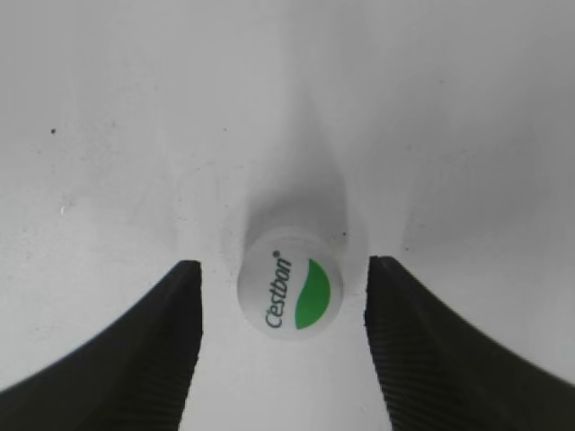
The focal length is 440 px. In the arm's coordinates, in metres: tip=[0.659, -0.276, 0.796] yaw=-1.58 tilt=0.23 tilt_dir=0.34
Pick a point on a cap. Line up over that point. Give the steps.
Cap: pixel (291, 279)
Spot straight below the gripper: (285, 290)
Error right in the image ≈ 0.002 m
Error up in the image ≈ 0.004 m
Image right, in the arm's axes = (cos(yaw), sin(yaw)) = (cos(-1.58), sin(-1.58)) = (-0.009, -1.000)
Image up, in the arm's axes = (-sin(yaw), cos(yaw)) = (1.000, -0.009)
Move = error right × image right + error up × image up = 0.002 × (-0.009, -1.000) + 0.004 × (1.000, -0.009) = (0.004, -0.002) m
Goal = tip + move = (0.659, -0.276) + (0.004, -0.002) = (0.663, -0.278) m
Distance to move = √(0.004² + (-0.002)²) = 0.004 m
Lined up to begin with (within 0.02 m)? 0.004 < 0.02, so yes
